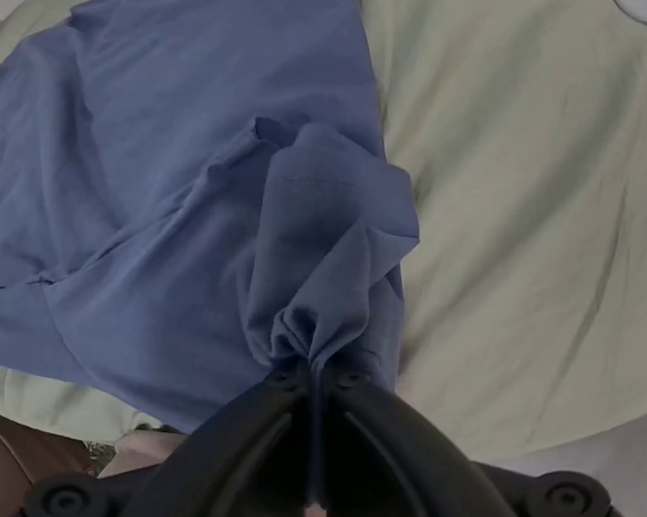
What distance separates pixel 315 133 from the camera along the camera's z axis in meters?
0.15

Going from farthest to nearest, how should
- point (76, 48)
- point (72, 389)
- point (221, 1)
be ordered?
1. point (76, 48)
2. point (221, 1)
3. point (72, 389)

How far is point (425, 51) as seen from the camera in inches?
7.10

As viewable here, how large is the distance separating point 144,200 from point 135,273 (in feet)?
0.15

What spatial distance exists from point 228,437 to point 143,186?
174 mm

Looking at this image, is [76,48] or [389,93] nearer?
[389,93]

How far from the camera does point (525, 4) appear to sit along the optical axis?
178 mm

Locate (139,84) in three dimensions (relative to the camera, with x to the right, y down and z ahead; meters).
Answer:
(-0.143, -0.131, 0.226)

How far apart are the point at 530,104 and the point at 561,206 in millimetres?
61

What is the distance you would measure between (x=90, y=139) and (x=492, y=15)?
0.31 meters

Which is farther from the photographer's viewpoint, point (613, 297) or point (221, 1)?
point (221, 1)

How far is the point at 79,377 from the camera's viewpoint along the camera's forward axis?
6.91 inches

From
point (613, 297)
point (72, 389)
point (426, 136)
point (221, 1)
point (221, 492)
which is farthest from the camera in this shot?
point (221, 1)

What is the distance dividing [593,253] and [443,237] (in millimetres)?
70

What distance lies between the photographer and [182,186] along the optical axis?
0.18 m

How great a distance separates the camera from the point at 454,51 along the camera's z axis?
176 mm

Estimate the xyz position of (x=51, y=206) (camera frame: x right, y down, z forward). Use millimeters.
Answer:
(-199, -32, 208)

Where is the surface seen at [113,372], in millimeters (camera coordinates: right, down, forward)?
(-109, 63, 160)

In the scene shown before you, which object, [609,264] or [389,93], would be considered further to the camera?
[389,93]

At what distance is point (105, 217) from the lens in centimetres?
19.8

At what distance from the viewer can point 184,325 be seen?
160 millimetres

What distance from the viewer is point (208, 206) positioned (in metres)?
0.17

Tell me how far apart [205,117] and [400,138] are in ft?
0.38
